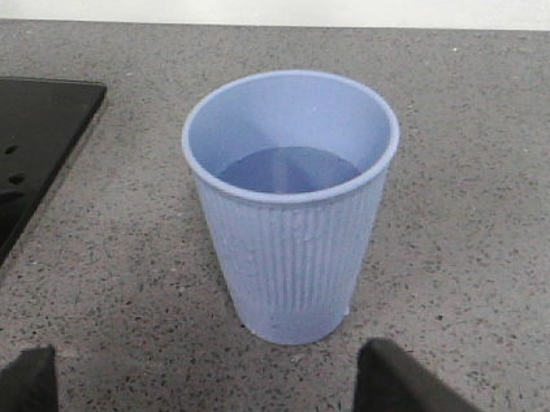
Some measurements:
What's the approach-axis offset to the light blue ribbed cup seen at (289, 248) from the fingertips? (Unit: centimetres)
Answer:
~11.7 centimetres
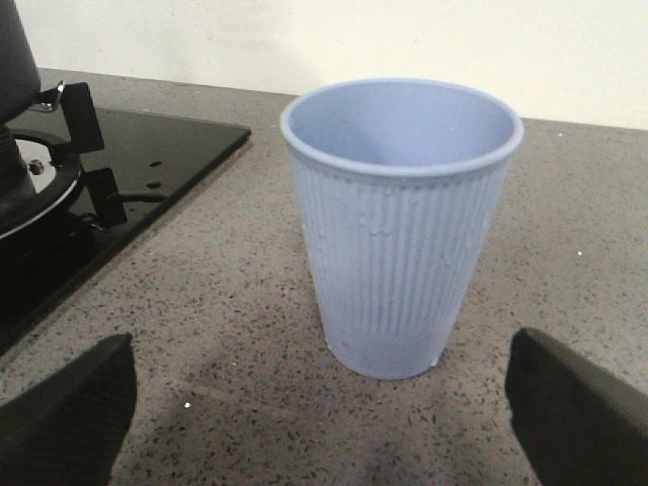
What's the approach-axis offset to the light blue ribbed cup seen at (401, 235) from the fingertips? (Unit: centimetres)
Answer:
~4.6 centimetres
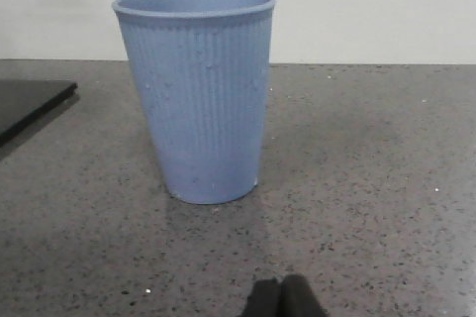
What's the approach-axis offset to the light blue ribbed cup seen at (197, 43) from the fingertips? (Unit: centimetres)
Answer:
~13.3 centimetres
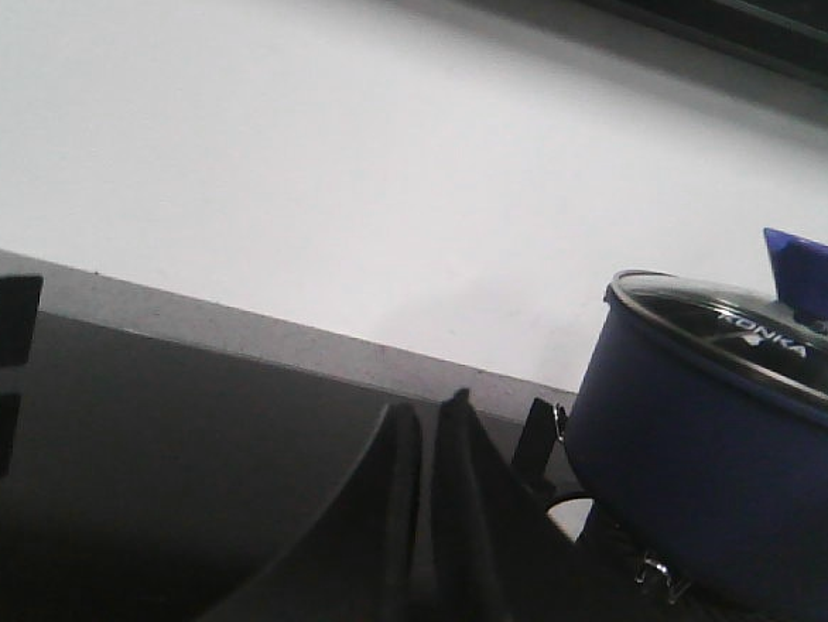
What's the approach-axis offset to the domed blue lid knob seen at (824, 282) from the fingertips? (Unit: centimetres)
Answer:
~17.1 centimetres
